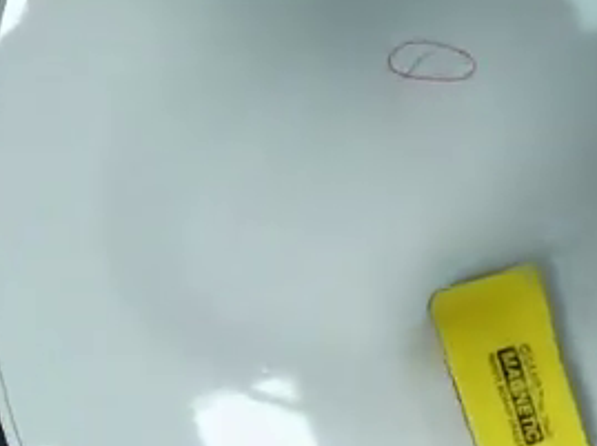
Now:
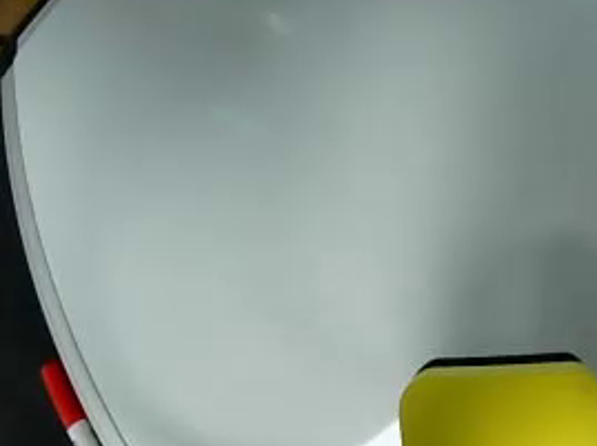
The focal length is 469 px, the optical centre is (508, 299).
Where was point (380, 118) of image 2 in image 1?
[162, 77]
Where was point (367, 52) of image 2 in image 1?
[177, 31]
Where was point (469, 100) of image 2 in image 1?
[209, 76]
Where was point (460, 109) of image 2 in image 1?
[201, 81]
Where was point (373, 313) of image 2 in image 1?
[111, 199]
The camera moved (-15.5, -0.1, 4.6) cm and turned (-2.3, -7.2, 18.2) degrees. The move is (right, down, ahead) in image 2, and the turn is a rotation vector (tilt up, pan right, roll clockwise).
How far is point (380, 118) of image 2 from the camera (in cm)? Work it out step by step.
Same point in image 1: (162, 77)
Lens distortion: too large to triangulate
Estimated depth ≈ 16.6 cm
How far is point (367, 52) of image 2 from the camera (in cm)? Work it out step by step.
Same point in image 1: (177, 31)
Lens distortion: too large to triangulate
Estimated depth ≈ 16.6 cm
